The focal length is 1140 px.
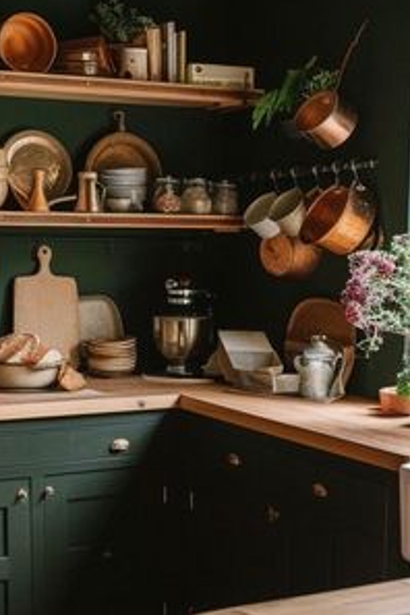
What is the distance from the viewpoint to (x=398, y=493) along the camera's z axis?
9.81ft

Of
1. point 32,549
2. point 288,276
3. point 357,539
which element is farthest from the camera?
point 288,276

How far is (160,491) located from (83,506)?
292 mm

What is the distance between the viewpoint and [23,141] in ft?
14.3

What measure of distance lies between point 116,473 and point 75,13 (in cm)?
185

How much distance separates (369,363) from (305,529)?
0.82m

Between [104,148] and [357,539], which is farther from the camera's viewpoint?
[104,148]

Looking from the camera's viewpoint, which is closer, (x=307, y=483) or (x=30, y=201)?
(x=307, y=483)

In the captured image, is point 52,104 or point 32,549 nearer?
point 32,549

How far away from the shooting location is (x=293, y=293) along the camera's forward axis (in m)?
4.42

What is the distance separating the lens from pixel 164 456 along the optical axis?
13.0 feet

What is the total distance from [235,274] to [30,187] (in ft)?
3.16

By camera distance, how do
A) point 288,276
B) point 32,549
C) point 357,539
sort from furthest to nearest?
1. point 288,276
2. point 32,549
3. point 357,539

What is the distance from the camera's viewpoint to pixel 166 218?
4.30 m

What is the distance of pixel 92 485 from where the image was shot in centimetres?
381

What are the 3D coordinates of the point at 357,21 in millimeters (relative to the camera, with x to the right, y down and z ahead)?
(530, -1004, 4094)

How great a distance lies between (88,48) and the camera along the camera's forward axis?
4.26 meters

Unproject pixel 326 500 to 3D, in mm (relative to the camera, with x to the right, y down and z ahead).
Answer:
(345, 553, 3281)

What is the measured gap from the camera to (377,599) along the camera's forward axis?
1622 millimetres

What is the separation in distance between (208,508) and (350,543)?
2.56ft

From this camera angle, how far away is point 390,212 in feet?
12.8

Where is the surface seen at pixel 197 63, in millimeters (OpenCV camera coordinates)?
(-33, -998, 4694)

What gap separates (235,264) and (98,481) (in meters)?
1.33
